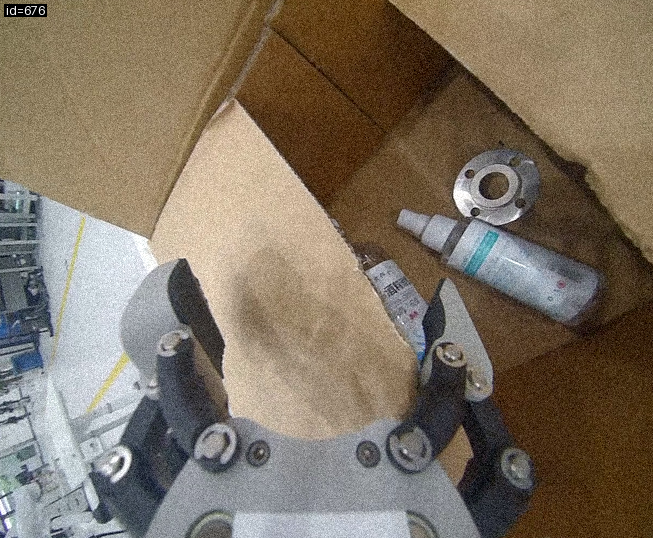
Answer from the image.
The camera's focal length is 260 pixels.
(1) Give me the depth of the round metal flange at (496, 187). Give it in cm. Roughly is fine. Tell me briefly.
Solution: The depth is 20 centimetres.
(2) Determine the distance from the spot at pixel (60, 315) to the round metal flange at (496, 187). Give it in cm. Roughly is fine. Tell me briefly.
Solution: Estimated: 497 centimetres.
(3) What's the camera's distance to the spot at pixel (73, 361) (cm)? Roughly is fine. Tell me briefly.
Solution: The camera is 305 centimetres from the spot at pixel (73, 361).
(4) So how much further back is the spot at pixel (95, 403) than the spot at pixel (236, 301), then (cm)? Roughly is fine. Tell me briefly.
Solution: Depth difference is 258 centimetres.
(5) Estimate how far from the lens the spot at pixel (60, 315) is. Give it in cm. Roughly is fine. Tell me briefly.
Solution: That's 327 centimetres.
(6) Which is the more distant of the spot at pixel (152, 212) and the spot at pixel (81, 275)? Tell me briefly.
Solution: The spot at pixel (81, 275).
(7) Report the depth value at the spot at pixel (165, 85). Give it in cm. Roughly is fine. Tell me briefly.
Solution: 13 centimetres, roughly.
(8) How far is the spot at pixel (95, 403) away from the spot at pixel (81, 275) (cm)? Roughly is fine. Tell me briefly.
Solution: Looks like 150 centimetres.
